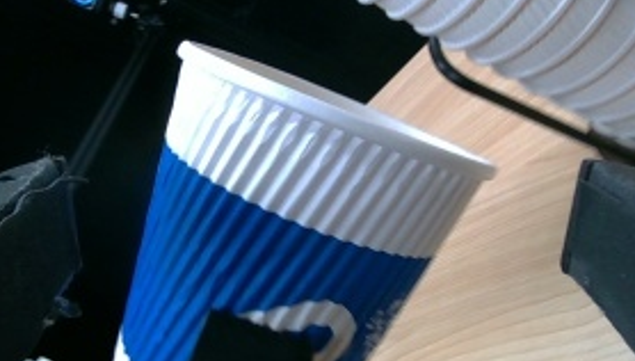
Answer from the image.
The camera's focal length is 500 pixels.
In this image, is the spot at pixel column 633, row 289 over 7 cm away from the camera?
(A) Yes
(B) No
(A) Yes
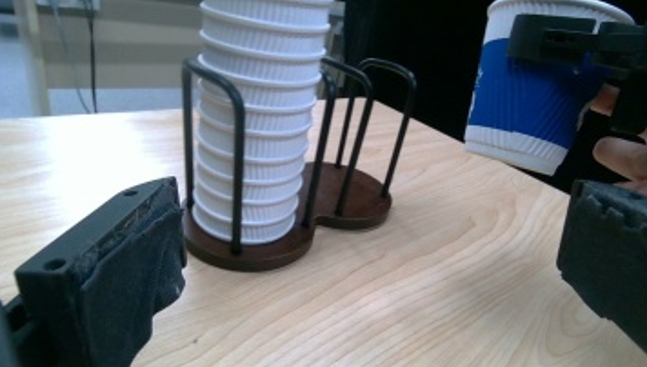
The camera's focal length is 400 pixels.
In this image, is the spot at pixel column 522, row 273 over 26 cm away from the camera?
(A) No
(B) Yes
(B) Yes
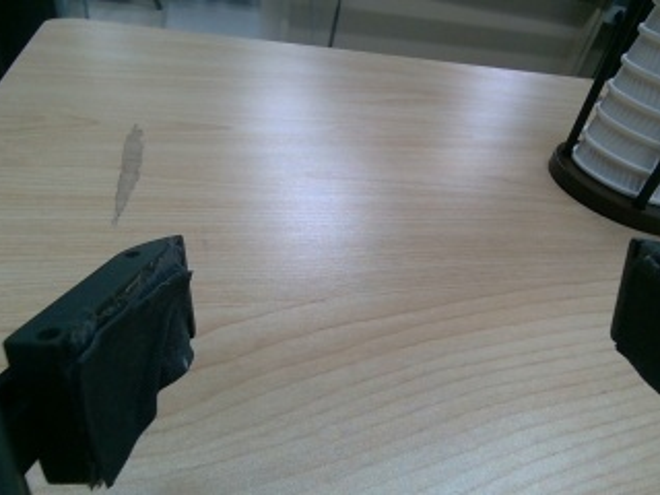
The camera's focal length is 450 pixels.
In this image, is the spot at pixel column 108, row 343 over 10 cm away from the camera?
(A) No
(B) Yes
(A) No
